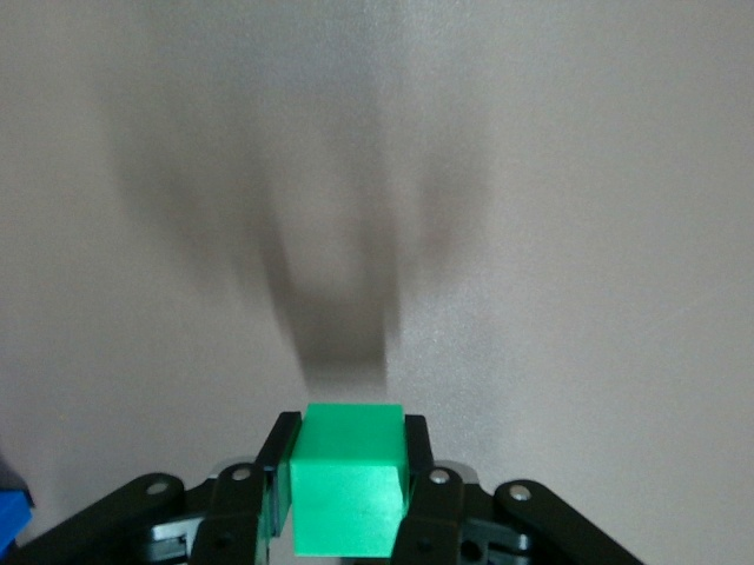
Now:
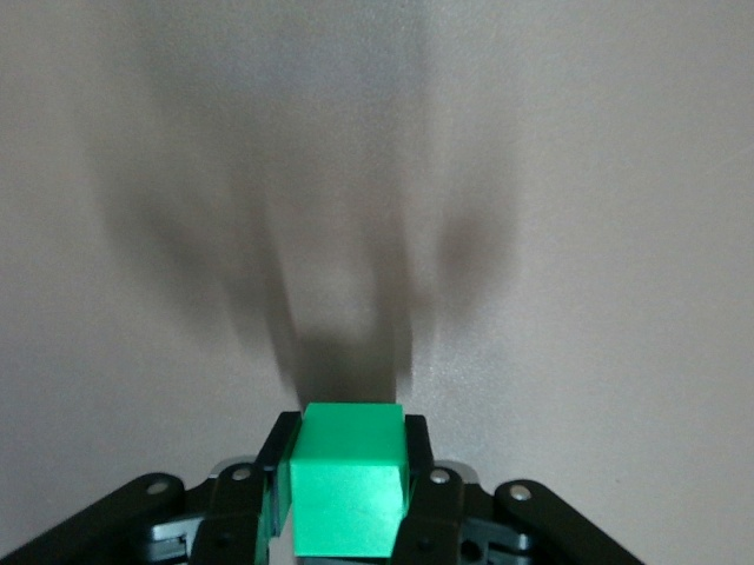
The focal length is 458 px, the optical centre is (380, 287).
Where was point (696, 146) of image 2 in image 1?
[641, 311]
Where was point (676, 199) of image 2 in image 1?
[630, 348]
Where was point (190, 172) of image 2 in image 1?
[251, 341]
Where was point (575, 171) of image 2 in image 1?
[549, 331]
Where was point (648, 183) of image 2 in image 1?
[607, 337]
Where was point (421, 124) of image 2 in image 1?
[429, 303]
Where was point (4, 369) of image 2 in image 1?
[101, 487]
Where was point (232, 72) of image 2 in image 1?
[283, 272]
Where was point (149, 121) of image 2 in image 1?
[219, 308]
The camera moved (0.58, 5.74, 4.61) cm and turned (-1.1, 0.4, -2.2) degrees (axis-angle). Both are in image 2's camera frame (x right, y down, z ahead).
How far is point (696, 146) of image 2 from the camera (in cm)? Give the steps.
Match in image 1: (641, 311)
Lens distortion: small
Corrected for the turn = (641, 311) rotated by (1.1, -0.4, 2.2) degrees = (636, 312)
Shift in y = 312 - 146 = 166 px
Pixels from centre = 312 - 287 = 25 px
Depth = (focal length × move down - pixels from centre × move ahead) / shift = (458 × 5.74 - 25 × 4.61) / 166 = (2628.92 - 115.25) / 166 = 2513.67 / 166 = 15.1 cm
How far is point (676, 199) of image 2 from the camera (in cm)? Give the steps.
Match in image 1: (630, 348)
Lens distortion: small
Corrected for the turn = (630, 348) rotated by (1.1, -0.4, 2.2) degrees = (623, 348)
Shift in y = 348 - 199 = 149 px
Pixels from centre = 348 - 287 = 61 px
Depth = (focal length × move down - pixels from centre × move ahead) / shift = (458 × 5.74 - 61 × 4.61) / 149 = (2628.92 - 281.21) / 149 = 2347.71 / 149 = 15.8 cm
